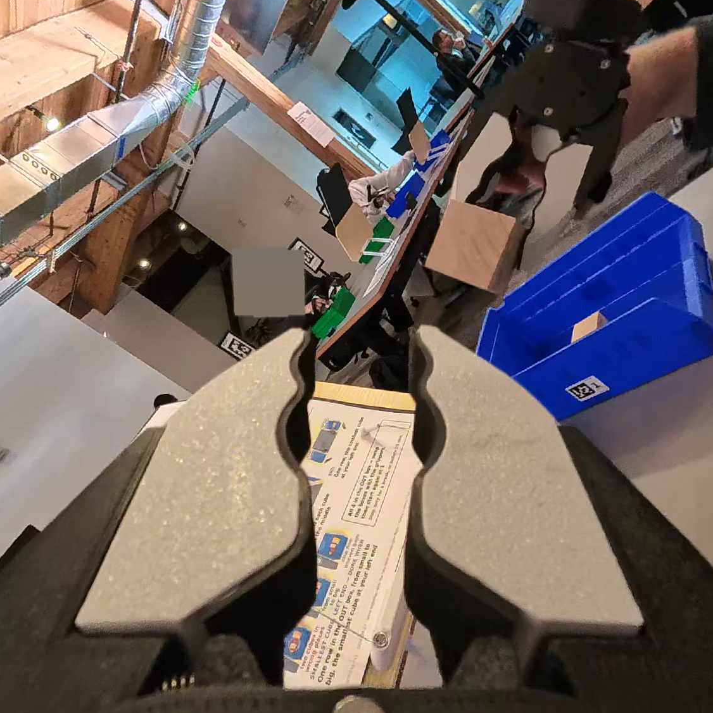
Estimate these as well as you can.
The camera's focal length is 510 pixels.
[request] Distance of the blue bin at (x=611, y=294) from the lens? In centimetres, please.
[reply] approximately 71.5 cm
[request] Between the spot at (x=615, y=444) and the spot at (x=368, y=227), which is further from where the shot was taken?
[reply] the spot at (x=368, y=227)
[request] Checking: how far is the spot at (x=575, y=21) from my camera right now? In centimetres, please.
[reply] approximately 28.3 cm
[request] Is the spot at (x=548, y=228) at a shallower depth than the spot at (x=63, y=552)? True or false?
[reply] false
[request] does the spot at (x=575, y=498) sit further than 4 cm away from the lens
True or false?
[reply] true
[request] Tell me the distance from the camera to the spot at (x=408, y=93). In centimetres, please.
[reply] approximately 359.4 cm
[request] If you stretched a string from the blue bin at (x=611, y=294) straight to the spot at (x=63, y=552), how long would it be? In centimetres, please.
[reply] approximately 76.7 cm
